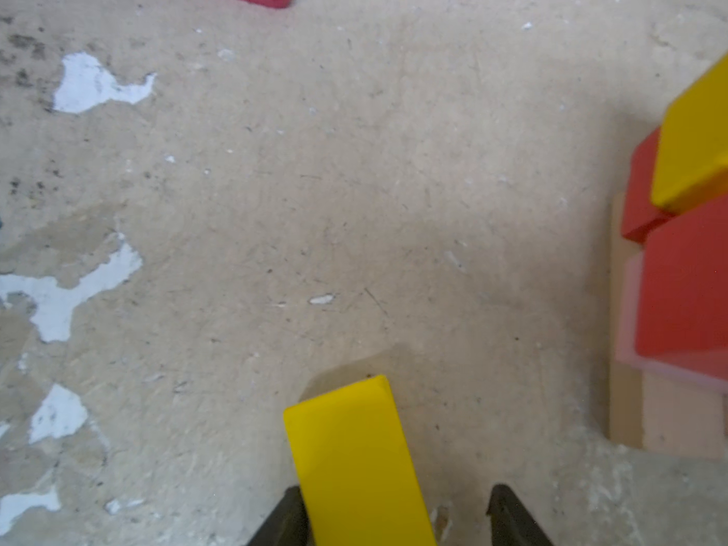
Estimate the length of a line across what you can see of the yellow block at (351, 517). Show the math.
Physical span ≈ 2.7 cm
Endpoints: (312, 529), (421, 496)
Span in the image = √((421 − 312)² + (529 − 496)²) = 114 px
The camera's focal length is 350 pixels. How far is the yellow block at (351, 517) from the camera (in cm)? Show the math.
Depth = focal length × physical span ÷ span in the image = 350 × 2.7 ÷ 114 = 8.3 cm
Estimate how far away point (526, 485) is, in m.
0.105
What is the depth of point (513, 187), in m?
0.120
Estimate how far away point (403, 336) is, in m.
0.109
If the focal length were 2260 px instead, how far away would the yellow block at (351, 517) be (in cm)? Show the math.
Depth = focal length × physical span ÷ span in the image = 2260 × 2.7 ÷ 114 = 53.5 cm
